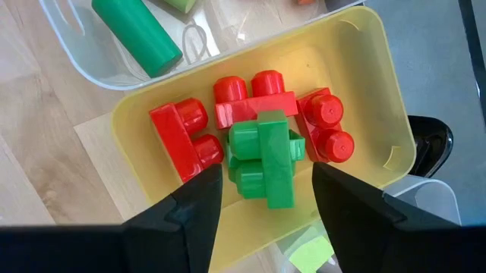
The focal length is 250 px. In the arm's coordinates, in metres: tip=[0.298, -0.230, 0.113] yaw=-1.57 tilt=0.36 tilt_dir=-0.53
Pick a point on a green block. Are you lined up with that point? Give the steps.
Green block: at (269, 160)
Where the gripper would land: (243, 159)
Gap right in the picture ≈ 0.016 m
Gap up in the picture ≈ 0.000 m
Picture right, in the arm's axes = (cos(yaw), sin(yaw)) = (cos(-1.57), sin(-1.57)) = (0.001, -1.000)
Picture up, in the arm's axes = (-sin(yaw), cos(yaw)) = (1.000, 0.001)
Move = gap right · picture right + gap up · picture up = 0.016 · (0.001, -1.000) + 0.000 · (1.000, 0.001) = (0.000, -0.016) m
Goal = tip + move = (0.298, -0.230) + (0.000, -0.016) = (0.298, -0.246) m
Length of the move = √(0.000² + (-0.016)²) = 0.016 m
Lined up (within 0.02 m)? 0.016 < 0.02, so yes
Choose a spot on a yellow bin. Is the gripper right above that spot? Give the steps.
Yellow bin: at (357, 91)
Where the gripper would land: (243, 159)
Gap right in the picture ≈ 0.104 m
Gap up in the picture ≈ 0.051 m
Picture right, in the arm's axes = (cos(yaw), sin(yaw)) = (cos(-1.57), sin(-1.57)) = (0.001, -1.000)
Picture up, in the arm's axes = (-sin(yaw), cos(yaw)) = (1.000, 0.001)
Move = gap right · picture right + gap up · picture up = 0.104 · (0.001, -1.000) + 0.051 · (1.000, 0.001) = (0.051, -0.104) m
Goal = tip + move = (0.298, -0.230) + (0.051, -0.104) = (0.349, -0.334) m
Length of the move = √(0.051² + (-0.104)²) = 0.116 m
Lined up (within 0.02 m)? 0.116 ≥ 0.02, so no
